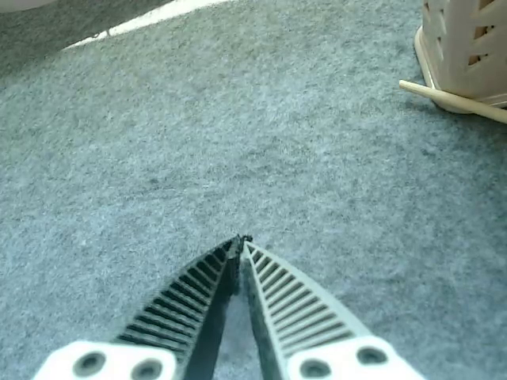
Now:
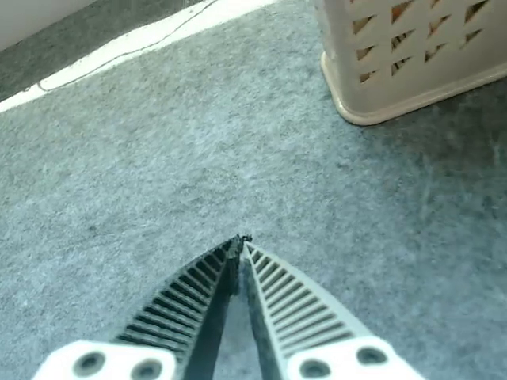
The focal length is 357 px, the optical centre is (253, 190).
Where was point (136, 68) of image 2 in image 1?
[208, 26]
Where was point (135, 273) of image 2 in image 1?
[195, 231]
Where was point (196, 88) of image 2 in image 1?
[271, 53]
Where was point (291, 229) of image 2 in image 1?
[365, 213]
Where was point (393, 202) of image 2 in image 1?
[485, 200]
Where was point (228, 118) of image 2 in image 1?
[305, 88]
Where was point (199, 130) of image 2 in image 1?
[271, 97]
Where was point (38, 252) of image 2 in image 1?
[99, 196]
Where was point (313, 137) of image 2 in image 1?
[397, 119]
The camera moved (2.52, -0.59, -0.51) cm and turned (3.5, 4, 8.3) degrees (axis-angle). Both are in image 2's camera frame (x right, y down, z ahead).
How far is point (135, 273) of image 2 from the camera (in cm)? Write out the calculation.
Same point in image 1: (195, 231)
Lens distortion: small
Corrected for the turn = (195, 231) rotated by (-3.5, -4, -8.3) degrees = (177, 264)
Parallax in x = 177 − 135 = 42 px
Pixels from centre = 177 − 253 = -76 px
Depth = (focal length × move right − pixels from centre × move ahead) ÷ parallax = (357 × 2.52 − (-76) × (-0.51)) ÷ 42 = (899.64 − 38.76) ÷ 42 = 860.88 ÷ 42 = 20.5 cm
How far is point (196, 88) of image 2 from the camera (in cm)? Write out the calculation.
Same point in image 1: (271, 53)
Lens distortion: small
Corrected for the turn = (271, 53) rotated by (-3.5, -4, -8.3) degrees = (228, 78)
Parallax in x = 228 − 196 = 32 px
Pixels from centre = 228 − 253 = -25 px
Depth = (focal length × move right − pixels from centre × move ahead) ÷ parallax = (357 × 2.52 − (-25) × (-0.51)) ÷ 32 = (899.64 − 12.75) ÷ 32 = 886.89 ÷ 32 = 27.7 cm
